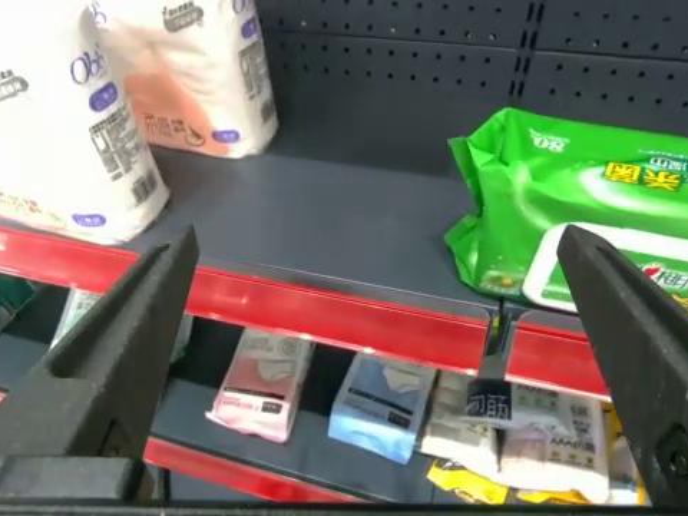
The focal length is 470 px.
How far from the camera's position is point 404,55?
1.597 feet

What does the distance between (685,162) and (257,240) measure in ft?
0.870

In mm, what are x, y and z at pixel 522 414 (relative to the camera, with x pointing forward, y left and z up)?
(601, -228, -201)

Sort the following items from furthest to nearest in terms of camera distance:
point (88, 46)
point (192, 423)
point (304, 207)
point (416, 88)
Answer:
point (192, 423)
point (416, 88)
point (304, 207)
point (88, 46)

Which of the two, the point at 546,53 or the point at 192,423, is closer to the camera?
the point at 546,53

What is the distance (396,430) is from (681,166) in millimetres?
517

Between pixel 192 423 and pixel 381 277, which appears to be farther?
pixel 192 423

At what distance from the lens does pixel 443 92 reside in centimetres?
49.9

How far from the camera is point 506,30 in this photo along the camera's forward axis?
44.7 centimetres

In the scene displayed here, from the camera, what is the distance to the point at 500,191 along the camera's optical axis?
0.238m

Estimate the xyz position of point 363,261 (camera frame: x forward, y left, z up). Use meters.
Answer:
(0.331, -0.014, -0.003)

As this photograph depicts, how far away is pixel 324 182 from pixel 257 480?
481 millimetres

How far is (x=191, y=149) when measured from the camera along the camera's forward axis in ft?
1.416

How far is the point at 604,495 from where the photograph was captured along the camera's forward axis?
22.05 inches

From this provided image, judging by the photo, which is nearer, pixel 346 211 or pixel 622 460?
pixel 346 211

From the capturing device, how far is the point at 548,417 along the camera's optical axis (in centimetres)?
59.8

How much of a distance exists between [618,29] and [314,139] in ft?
0.972

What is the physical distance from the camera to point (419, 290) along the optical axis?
31.0 centimetres

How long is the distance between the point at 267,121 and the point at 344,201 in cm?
11.5

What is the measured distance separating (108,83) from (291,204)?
0.500 feet

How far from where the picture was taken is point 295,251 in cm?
34.1

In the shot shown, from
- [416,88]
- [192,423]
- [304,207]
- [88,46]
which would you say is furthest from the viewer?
[192,423]

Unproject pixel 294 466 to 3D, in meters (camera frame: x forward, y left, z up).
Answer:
(0.673, 0.071, -0.300)
